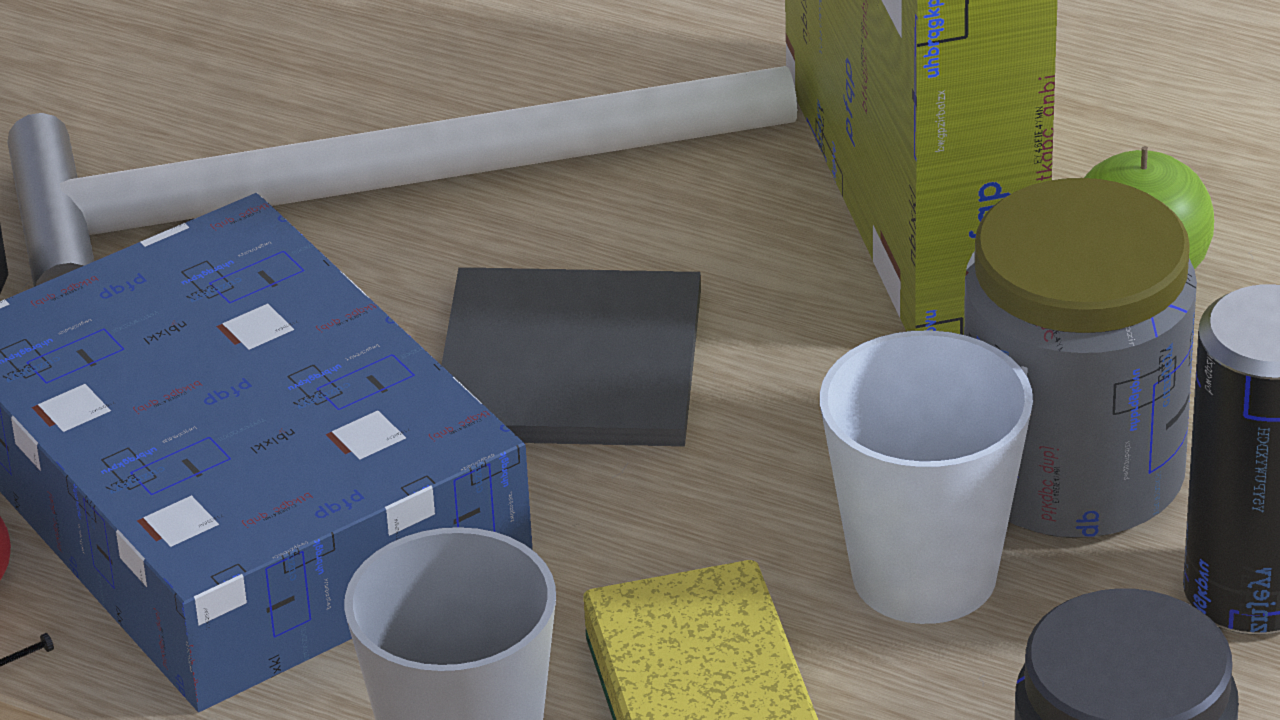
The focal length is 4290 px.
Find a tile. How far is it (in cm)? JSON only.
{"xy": [577, 352], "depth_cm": 176.1}
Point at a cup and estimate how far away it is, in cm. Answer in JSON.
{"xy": [925, 509], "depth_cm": 159.2}
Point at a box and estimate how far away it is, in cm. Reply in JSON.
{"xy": [235, 443], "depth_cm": 165.0}
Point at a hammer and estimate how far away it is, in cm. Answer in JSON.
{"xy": [363, 158], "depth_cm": 184.9}
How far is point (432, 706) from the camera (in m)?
1.51
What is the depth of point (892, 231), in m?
1.77
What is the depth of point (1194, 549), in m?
1.62
